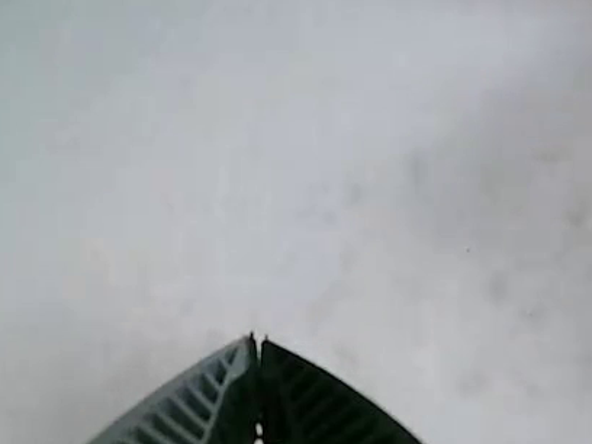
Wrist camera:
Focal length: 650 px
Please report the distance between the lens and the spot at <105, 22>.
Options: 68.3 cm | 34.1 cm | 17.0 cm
34.1 cm
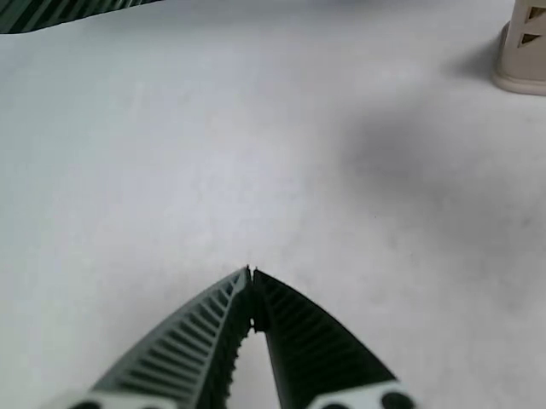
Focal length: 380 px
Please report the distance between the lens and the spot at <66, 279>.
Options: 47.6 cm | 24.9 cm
24.9 cm
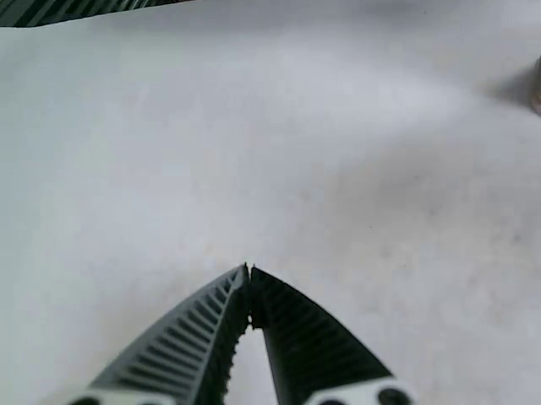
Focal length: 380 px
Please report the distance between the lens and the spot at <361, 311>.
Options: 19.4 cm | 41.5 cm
19.4 cm
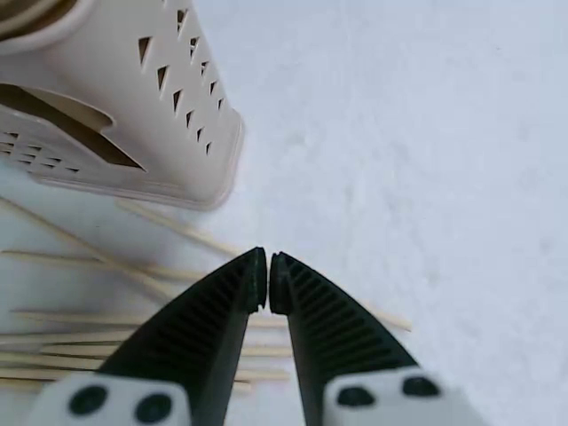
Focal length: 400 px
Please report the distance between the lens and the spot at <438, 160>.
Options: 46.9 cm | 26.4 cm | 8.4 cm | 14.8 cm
26.4 cm
